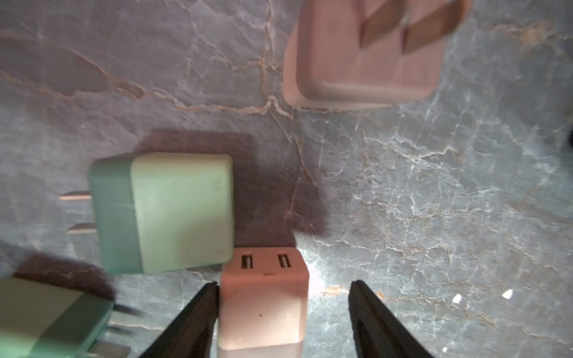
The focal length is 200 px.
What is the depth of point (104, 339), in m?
0.104
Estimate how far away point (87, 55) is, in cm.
7.9
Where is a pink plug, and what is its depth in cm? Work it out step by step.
Location: (263, 303)
Edge pixels: (219, 301), (307, 304)
Apparent span = sqrt((307 - 219)^2 + (304 - 301)^2) = 88 px
Actual span: about 3.8 cm
Distance from the camera = focal length * actual span / apparent span = 200 * 3.8 / 88 = 8.6 cm
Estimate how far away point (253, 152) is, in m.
0.098
